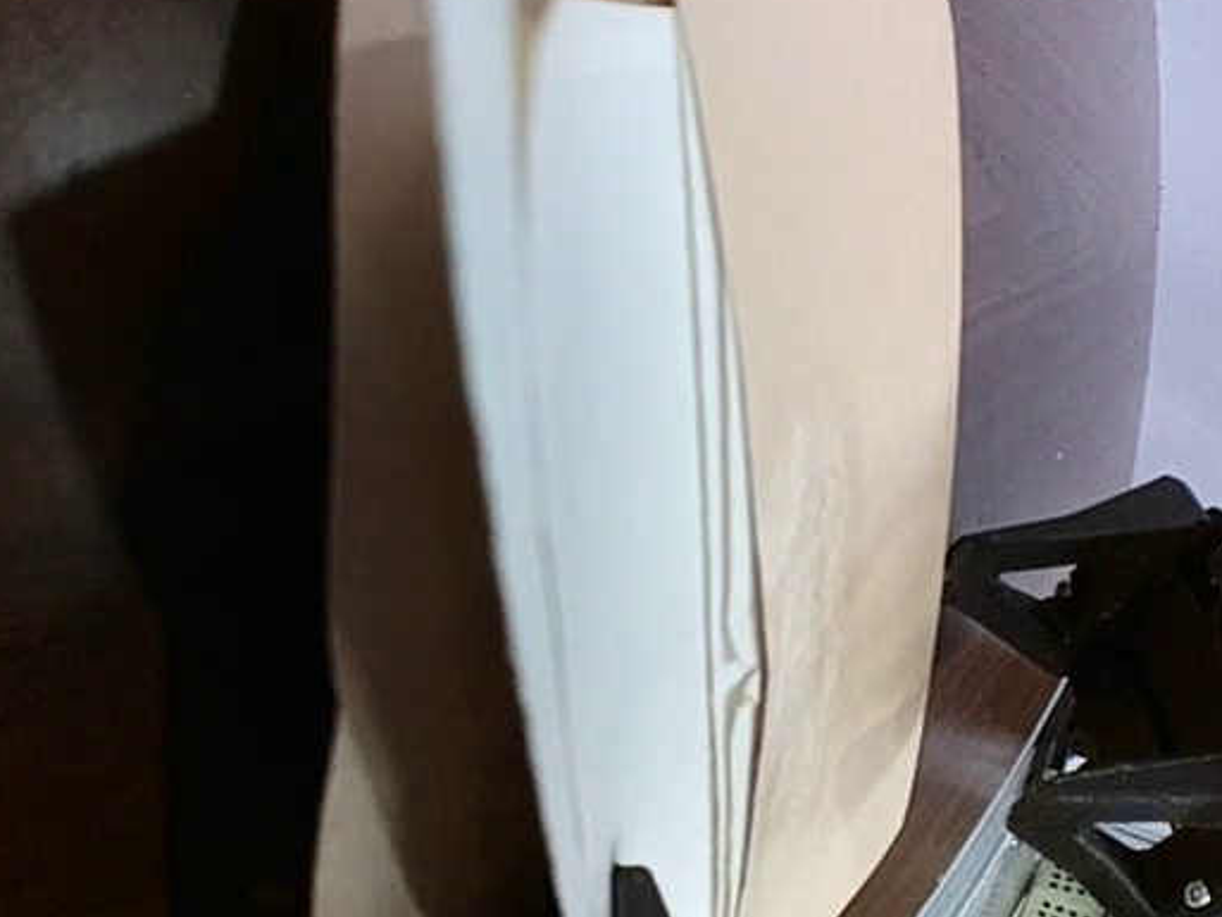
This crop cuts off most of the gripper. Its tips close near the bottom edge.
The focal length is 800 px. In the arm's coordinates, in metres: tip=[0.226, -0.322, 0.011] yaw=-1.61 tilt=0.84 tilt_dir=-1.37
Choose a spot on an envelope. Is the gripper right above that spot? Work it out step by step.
Envelope: at (815, 25)
Spot straight below the gripper: (574, 877)
Offset right in the image ≈ 0.044 m
Offset up in the image ≈ 0.113 m
Image right, in the arm's axes = (cos(yaw), sin(yaw)) = (cos(-1.61), sin(-1.61)) = (-0.039, -0.999)
Image up, in the arm's axes = (-sin(yaw), cos(yaw)) = (0.999, -0.039)
Move = offset right × image right + offset up × image up = 0.044 × (-0.039, -0.999) + 0.113 × (0.999, -0.039) = (0.111, -0.048) m
New position = tip + move = (0.226, -0.322) + (0.111, -0.048) = (0.337, -0.370) m
Distance to move = √(0.111² + (-0.048)²) = 0.121 m
Lined up (within 0.02 m)? 0.121 ≥ 0.02, so no
